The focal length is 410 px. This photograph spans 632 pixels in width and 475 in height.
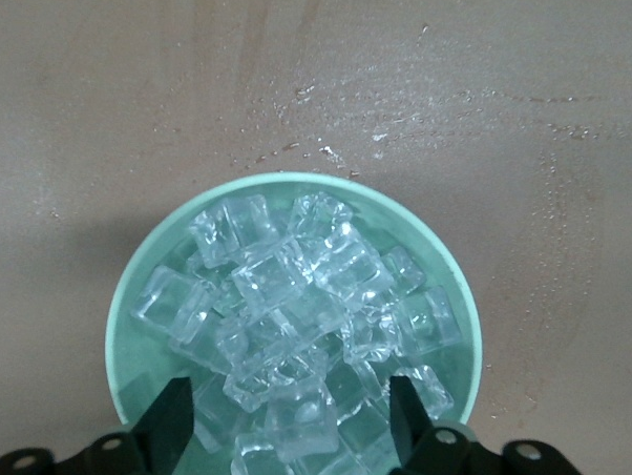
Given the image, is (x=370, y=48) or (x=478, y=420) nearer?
(x=370, y=48)

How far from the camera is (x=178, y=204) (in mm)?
190

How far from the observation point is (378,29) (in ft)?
0.588

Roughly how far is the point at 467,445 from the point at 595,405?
14.4 cm

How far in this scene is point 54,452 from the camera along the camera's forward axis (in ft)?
0.681

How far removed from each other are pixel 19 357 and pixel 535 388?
0.259m

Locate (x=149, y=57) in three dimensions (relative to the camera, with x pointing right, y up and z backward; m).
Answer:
(-0.074, 0.081, -0.182)

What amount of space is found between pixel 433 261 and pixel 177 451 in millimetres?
108

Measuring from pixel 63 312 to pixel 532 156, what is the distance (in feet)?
0.775

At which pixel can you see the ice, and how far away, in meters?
[294, 305], 0.156 meters

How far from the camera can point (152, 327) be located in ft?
0.502

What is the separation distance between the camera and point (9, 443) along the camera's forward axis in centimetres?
20.7

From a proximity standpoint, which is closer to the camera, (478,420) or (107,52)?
(107,52)

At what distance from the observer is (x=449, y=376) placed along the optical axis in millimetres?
149

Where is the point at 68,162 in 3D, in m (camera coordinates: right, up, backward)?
(-0.115, 0.035, -0.188)

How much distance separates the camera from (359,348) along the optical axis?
0.522ft

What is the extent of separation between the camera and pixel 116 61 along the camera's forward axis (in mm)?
182
